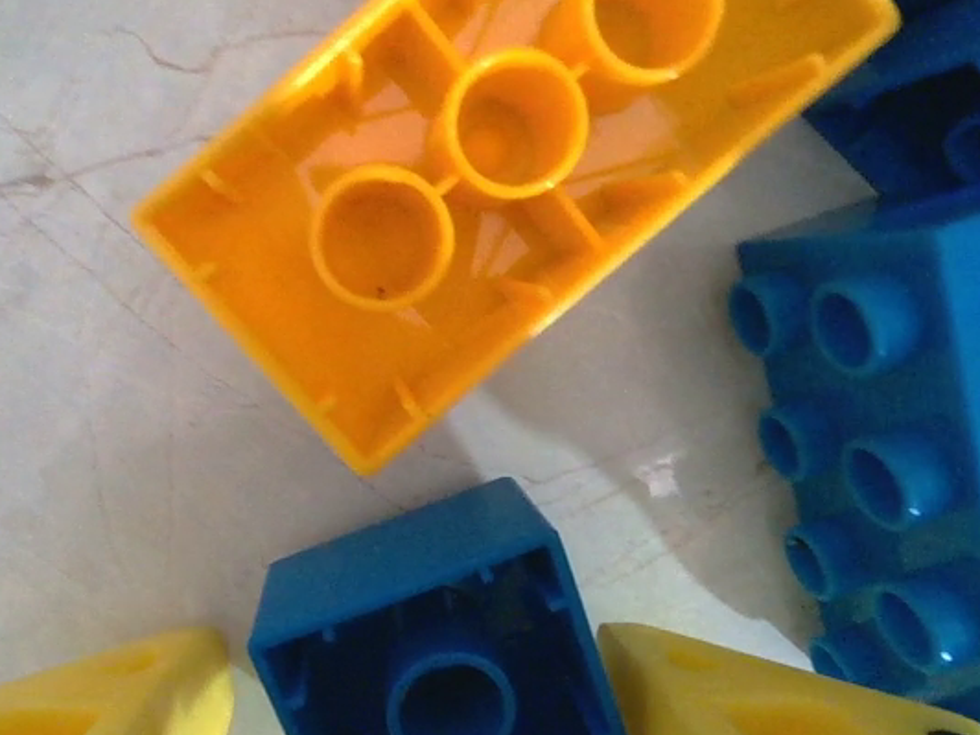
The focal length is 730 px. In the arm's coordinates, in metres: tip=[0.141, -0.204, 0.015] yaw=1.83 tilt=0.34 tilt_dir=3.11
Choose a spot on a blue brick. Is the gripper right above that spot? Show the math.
Blue brick: at (424, 654)
Where the gripper would land: (406, 662)
Offset right in the image ≈ 0.000 m
Offset up in the image ≈ 0.011 m
Image right, in the arm's axes = (cos(yaw), sin(yaw)) = (cos(1.83), sin(1.83)) = (-0.256, 0.967)
Image up, in the arm's axes = (-sin(yaw), cos(yaw)) = (-0.967, -0.256)
Move = offset right · image right + offset up · image up = 0.000 · (-0.256, 0.967) + 0.011 · (-0.967, -0.256) = (-0.011, -0.003) m
New position = tip + move = (0.141, -0.204) + (-0.011, -0.003) = (0.130, -0.207) m
Distance to move = √((-0.011)² + (-0.003)²) = 0.011 m
Lined up (within 0.02 m)? 0.011 < 0.02, so yes
